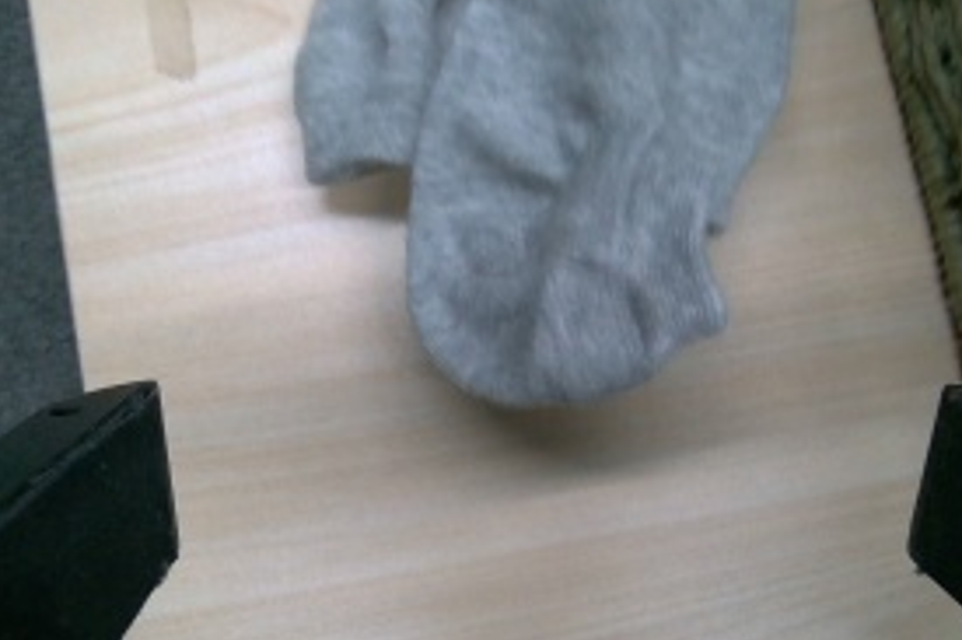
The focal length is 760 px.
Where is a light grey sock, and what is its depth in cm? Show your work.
Location: (606, 99)
Edges: (414, 197), (729, 197)
Apparent size = 729 - 414 = 315 px
Actual size: about 7.0 cm
Depth = focal length * actual size / apparent size = 760 * 7.0 / 315 = 16.9 cm
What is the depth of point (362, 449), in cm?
17.0
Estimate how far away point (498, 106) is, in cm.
15.7
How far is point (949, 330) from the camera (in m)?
0.17
